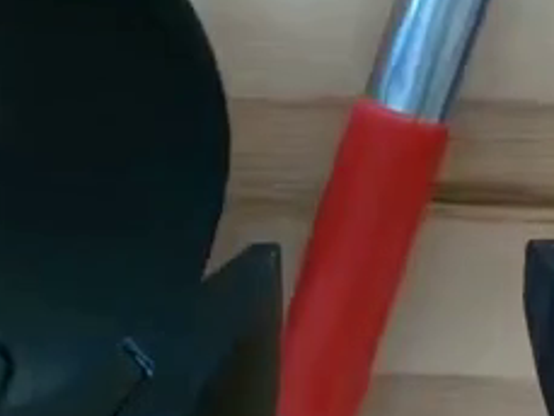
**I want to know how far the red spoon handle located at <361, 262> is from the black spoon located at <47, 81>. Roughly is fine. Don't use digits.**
seven centimetres

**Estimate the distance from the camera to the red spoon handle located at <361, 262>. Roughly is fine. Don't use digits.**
fifteen centimetres

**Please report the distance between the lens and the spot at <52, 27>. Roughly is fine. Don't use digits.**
fourteen centimetres

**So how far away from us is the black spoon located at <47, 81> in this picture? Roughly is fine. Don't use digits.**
fourteen centimetres

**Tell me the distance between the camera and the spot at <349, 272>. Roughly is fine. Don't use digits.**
fifteen centimetres

